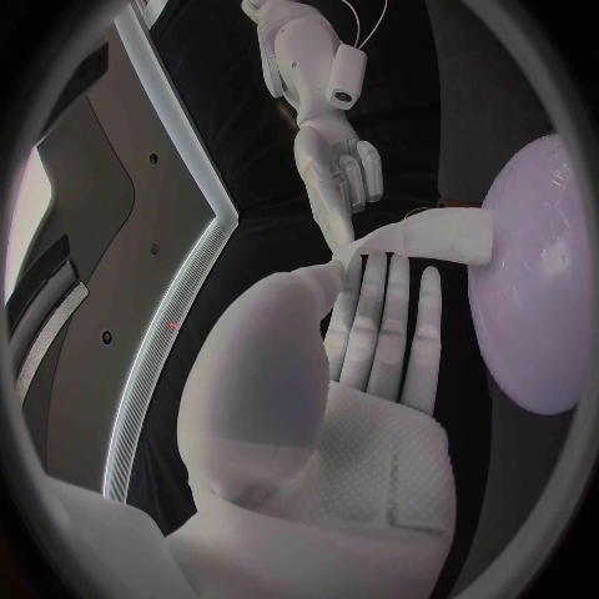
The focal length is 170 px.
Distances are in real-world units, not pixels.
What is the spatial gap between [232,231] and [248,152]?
68.2 centimetres

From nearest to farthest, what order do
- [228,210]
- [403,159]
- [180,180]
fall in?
[403,159], [180,180], [228,210]

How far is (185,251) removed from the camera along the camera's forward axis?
1.216 metres

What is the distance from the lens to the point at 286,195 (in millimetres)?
1278

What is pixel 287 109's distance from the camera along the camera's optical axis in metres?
0.784

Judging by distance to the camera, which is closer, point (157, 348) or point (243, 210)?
point (157, 348)

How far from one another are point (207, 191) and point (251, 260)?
2.442 feet

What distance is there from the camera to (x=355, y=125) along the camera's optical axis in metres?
0.740

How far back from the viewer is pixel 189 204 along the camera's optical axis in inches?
46.22

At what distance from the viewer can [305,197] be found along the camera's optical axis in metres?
1.196

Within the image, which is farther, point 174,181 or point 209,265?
point 209,265

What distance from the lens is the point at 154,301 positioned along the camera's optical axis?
102.7 centimetres

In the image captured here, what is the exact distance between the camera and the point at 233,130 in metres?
0.991

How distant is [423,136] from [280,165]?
95.9 cm

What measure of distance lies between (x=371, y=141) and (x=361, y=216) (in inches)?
14.89

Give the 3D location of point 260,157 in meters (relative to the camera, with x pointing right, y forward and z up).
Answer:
(-0.310, 1.107, 0.872)

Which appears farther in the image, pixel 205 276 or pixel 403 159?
pixel 205 276

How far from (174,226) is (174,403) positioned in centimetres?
108.8

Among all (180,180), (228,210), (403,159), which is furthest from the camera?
(228,210)

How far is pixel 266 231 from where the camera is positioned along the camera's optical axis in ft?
4.291

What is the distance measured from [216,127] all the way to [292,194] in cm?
80.4

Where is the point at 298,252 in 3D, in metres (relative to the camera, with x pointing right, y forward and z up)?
(-0.011, 1.014, 0.229)

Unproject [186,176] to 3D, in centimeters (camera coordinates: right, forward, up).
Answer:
(-96.6, 109.9, 83.6)
